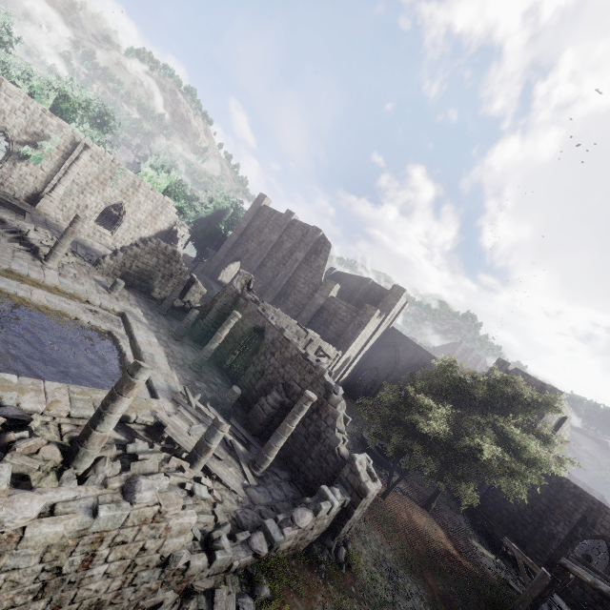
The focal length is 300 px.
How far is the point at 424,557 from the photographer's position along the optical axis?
1617cm

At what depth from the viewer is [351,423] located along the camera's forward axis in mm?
28156

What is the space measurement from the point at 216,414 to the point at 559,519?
27.5 m

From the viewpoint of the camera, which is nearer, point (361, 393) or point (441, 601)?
point (441, 601)

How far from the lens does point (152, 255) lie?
22.4 m

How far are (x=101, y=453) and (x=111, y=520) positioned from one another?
4.28 meters

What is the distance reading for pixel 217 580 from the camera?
312 inches

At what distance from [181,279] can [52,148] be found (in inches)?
594

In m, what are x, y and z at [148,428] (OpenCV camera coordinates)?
(-5.53, 4.36, 10.77)

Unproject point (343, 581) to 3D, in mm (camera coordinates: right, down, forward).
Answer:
(1434, 10284, 11328)

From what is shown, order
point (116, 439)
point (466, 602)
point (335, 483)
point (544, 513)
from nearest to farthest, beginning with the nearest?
point (116, 439) → point (335, 483) → point (466, 602) → point (544, 513)

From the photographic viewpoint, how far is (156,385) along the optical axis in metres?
12.8

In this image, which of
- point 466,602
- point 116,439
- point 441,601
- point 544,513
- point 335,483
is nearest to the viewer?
point 116,439

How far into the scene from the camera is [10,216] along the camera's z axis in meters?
19.4

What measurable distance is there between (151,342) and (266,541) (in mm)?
10705

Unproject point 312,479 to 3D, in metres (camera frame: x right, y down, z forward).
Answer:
(0.32, 7.83, 13.66)

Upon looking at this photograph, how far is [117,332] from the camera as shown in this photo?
1582 centimetres

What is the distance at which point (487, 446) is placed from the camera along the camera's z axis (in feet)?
50.9

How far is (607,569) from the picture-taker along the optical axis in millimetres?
20750

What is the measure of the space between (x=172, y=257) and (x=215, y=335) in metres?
9.82

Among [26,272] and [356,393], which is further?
[356,393]

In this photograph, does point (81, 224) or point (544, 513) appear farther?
point (544, 513)

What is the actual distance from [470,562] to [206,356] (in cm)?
2051
